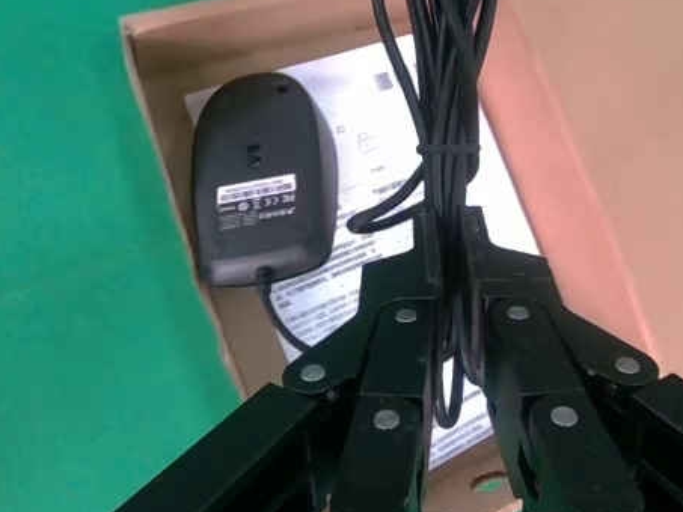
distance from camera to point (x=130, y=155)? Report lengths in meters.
It's 0.309 meters away.

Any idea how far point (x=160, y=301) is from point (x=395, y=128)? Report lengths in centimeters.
Straight line: 14.1 centimeters.

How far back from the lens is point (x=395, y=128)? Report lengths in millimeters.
Depth: 334 millimeters.

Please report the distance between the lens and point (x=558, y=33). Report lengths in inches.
Estimated at 12.0 inches.

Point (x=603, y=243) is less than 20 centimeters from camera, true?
no

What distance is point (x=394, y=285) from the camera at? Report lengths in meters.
About 0.131 meters.

